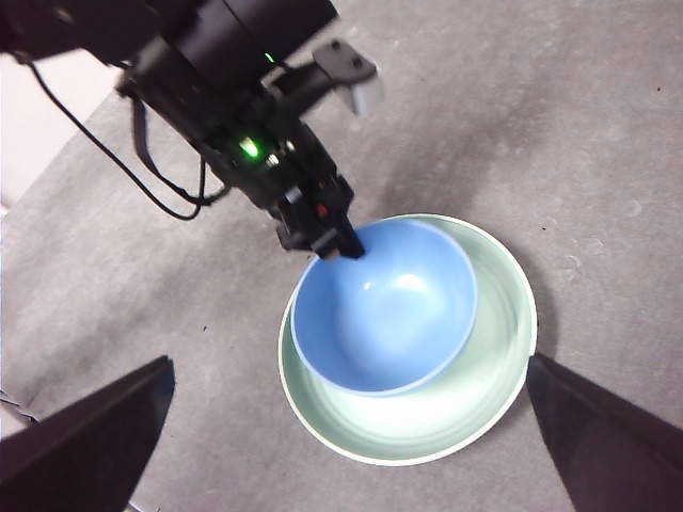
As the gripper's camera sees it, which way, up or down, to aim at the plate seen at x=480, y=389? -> Down.
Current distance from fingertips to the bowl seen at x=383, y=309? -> Roughly 0.265 m.
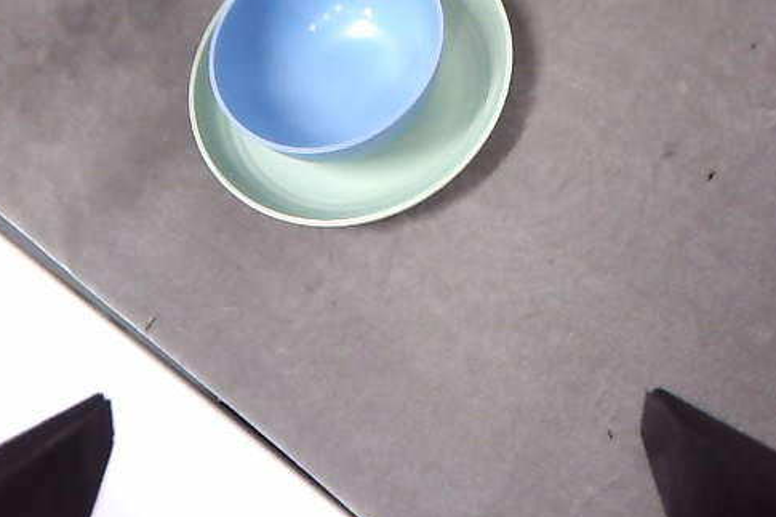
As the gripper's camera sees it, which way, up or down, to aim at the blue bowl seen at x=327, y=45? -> Up.
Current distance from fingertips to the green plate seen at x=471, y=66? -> Roughly 0.341 m.
